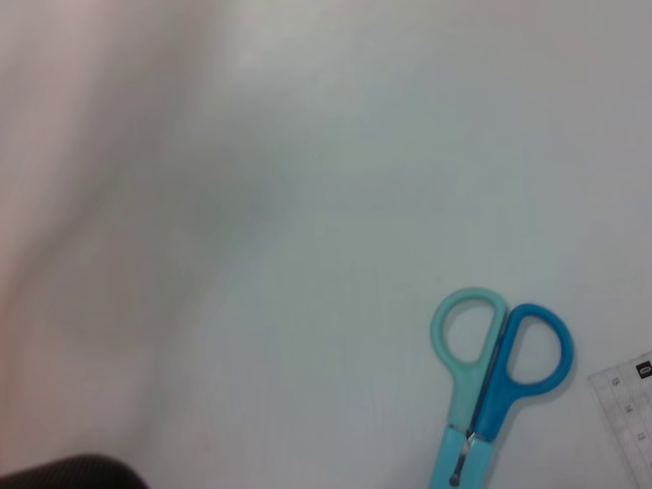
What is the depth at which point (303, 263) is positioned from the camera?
0.281m

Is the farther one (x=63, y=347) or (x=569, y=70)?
(x=63, y=347)

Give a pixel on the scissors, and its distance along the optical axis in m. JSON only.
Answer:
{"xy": [497, 371], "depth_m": 0.243}

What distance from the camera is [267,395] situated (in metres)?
0.278

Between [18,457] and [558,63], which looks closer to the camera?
[558,63]

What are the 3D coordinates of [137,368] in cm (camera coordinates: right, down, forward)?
(-8.7, 5.8, 29.9)

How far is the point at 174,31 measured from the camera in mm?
321

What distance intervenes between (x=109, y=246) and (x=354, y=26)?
0.161 m

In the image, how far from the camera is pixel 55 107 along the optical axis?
0.336 meters

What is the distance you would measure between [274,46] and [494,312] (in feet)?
0.535

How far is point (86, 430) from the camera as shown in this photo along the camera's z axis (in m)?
0.302

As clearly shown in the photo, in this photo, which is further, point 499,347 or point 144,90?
point 144,90

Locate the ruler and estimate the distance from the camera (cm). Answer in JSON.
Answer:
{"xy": [632, 408], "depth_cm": 23.0}

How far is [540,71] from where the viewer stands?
26.3 cm

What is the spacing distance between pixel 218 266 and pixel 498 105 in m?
0.145

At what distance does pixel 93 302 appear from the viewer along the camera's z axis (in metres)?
0.312

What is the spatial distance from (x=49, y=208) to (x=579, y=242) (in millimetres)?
258

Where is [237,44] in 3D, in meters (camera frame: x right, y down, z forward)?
(-0.040, -0.101, 0.309)

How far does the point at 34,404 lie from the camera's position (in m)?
0.312
